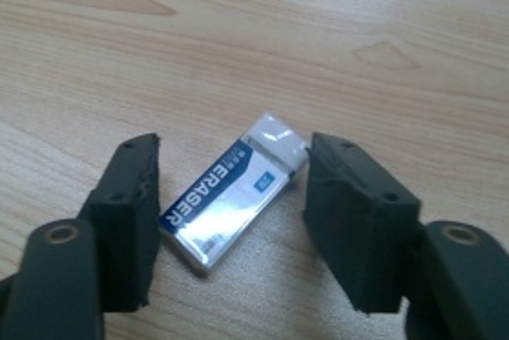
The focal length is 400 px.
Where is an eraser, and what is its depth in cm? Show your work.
Pixel: (232, 194)
Opposite edges: (211, 167), (257, 213)
Size in pixels = √((257 − 211)² + (213 − 167)²) = 65 px
Real size ≈ 1.7 cm
Distance from the camera = focal length × real size ÷ size in pixels = 400 × 1.7 ÷ 65 = 10.5 cm
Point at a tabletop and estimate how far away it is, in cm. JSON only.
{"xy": [42, 42], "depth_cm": 13.6}
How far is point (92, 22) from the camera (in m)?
0.14
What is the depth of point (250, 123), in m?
0.12
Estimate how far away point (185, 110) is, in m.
0.12
